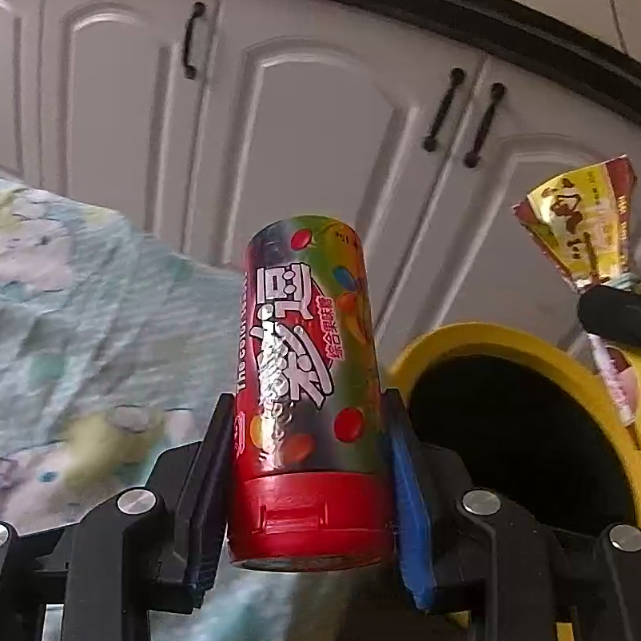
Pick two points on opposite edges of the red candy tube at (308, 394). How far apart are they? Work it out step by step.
Physical span ≈ 3.1 cm
Endpoints: (236, 394), (380, 394)
Span in pixels = 380 - 236 = 144 px
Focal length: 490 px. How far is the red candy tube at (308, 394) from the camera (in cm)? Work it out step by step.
Depth = focal length · physical span / span in pixels = 490 · 3.1 / 144 = 10.5 cm
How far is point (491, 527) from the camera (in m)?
0.070
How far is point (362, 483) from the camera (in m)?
0.089
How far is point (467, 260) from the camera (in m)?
0.736
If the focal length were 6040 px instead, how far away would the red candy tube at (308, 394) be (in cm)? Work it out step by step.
Depth = focal length · physical span / span in pixels = 6040 · 3.1 / 144 = 130.0 cm
